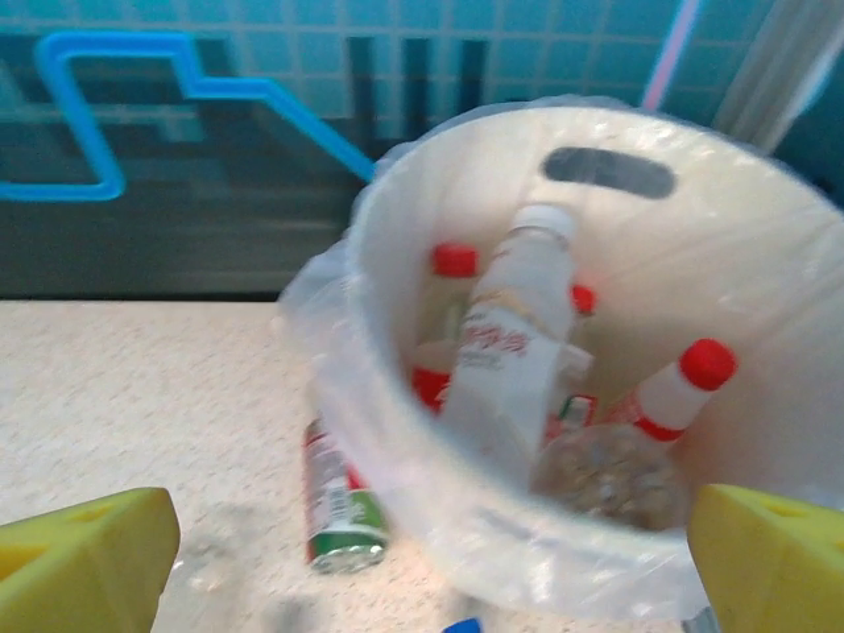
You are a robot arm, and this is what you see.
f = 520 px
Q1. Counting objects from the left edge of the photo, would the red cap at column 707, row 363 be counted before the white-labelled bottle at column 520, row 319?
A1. No

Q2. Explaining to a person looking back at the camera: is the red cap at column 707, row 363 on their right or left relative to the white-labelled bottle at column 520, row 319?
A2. Left

